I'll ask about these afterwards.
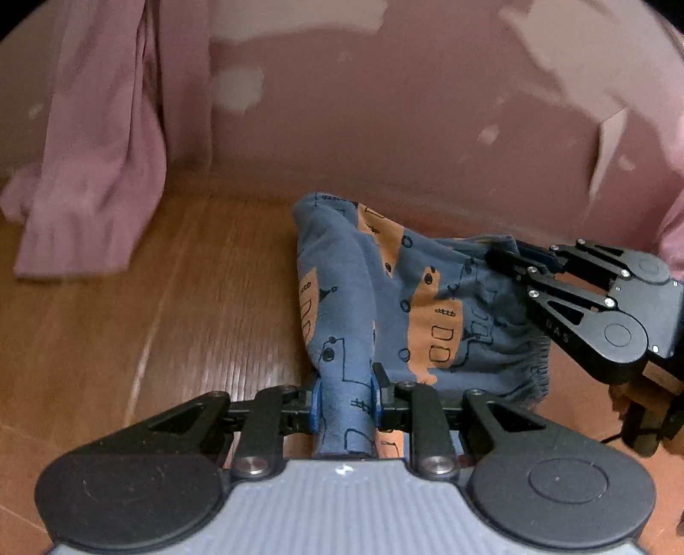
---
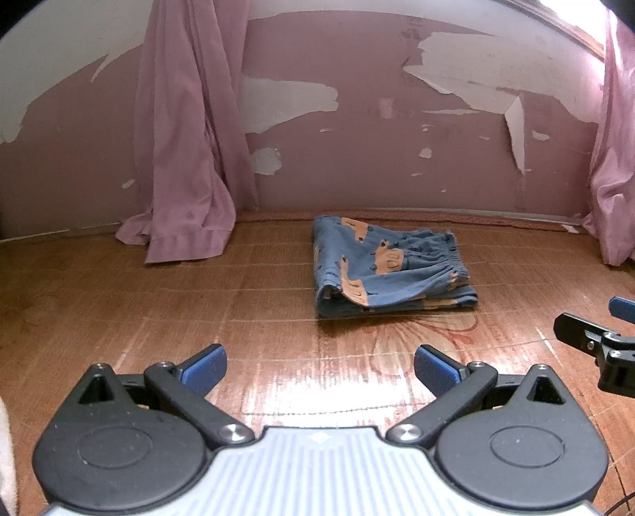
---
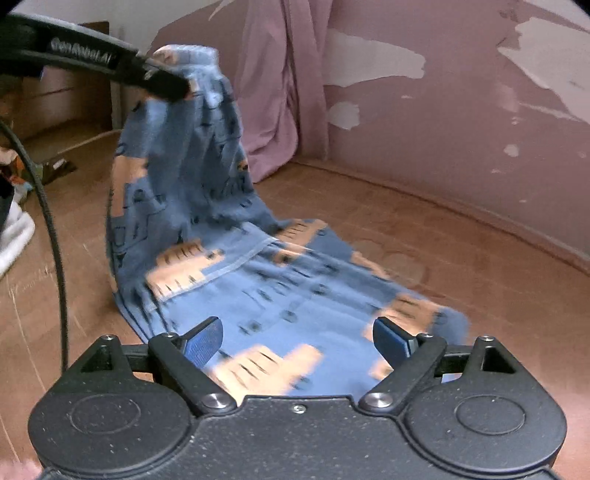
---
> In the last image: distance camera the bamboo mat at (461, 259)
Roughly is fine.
In camera coordinates, the bamboo mat at (461, 259) has a depth of 0.32 metres.
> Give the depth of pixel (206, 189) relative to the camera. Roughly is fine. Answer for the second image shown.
Measured from the camera, pixel (206, 189) is 0.47 metres away.
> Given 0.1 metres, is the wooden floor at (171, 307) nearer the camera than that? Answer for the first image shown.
No.
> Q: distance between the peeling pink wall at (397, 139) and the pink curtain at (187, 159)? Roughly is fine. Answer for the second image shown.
A string stretched from the peeling pink wall at (397, 139) to the pink curtain at (187, 159) would measure 0.43 metres.
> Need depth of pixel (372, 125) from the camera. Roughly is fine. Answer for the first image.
The camera is separated from pixel (372, 125) by 0.36 metres.
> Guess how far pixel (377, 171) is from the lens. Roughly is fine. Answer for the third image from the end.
The distance between the lens and pixel (377, 171) is 0.41 metres.
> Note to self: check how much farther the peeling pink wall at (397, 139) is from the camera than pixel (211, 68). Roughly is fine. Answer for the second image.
The depth of the peeling pink wall at (397, 139) exceeds that of pixel (211, 68) by 0.16 metres.
